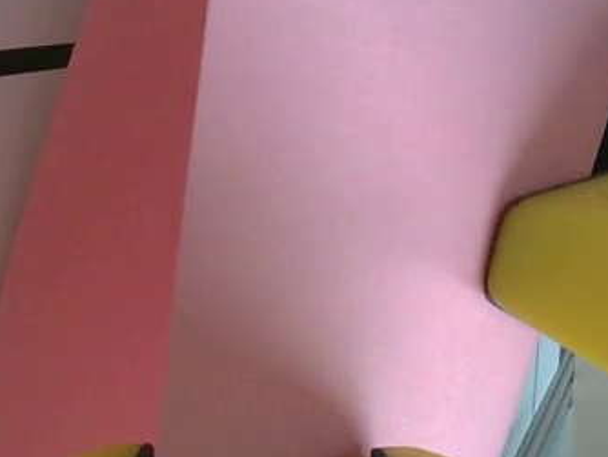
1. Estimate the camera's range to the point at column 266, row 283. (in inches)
3.4 in.
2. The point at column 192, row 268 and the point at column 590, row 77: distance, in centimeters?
7.2 cm.
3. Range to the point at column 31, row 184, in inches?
4.6 in.
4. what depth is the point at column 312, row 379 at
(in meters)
0.093 m.
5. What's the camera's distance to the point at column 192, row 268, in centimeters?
8.1 cm.
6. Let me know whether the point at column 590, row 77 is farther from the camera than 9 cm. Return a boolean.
True
